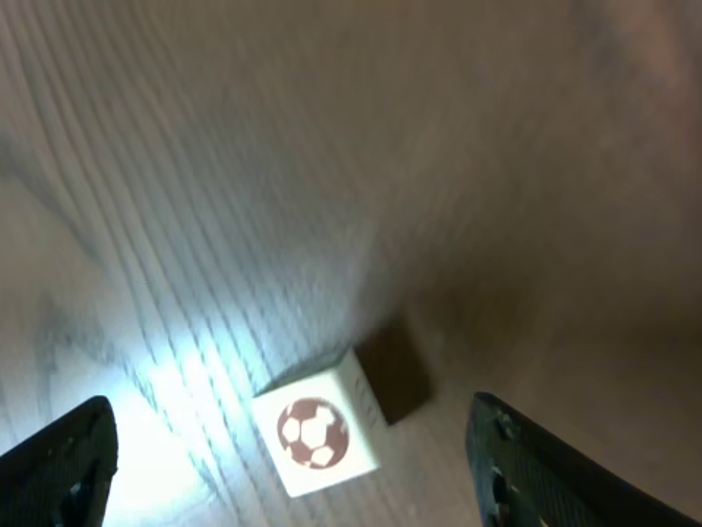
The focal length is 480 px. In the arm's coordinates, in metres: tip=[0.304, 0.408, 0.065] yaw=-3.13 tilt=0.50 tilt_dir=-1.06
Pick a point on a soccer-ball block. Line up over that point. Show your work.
Soccer-ball block: pixel (318, 415)
Where the gripper would land: (318, 387)
Gap right in the picture ~ 0.000 m
Gap up in the picture ~ -0.007 m
Picture right, in the arm's axes = (cos(yaw), sin(yaw)) = (cos(-3.13), sin(-3.13)) = (-1.000, -0.012)
Picture up, in the arm's axes = (-sin(yaw), cos(yaw)) = (0.012, -1.000)
Move = gap right * picture right + gap up * picture up = 0.000 * (-1.000, -0.012) + (-0.007) * (0.012, -1.000) = (0.000, 0.007) m
New position = tip + move = (0.304, 0.408) + (0.000, 0.007) = (0.304, 0.415) m
Length of the move = sqrt(0.000**2 + 0.007**2) = 0.007 m
Lined up to begin with (within 0.02 m)? 0.007 < 0.02, so yes
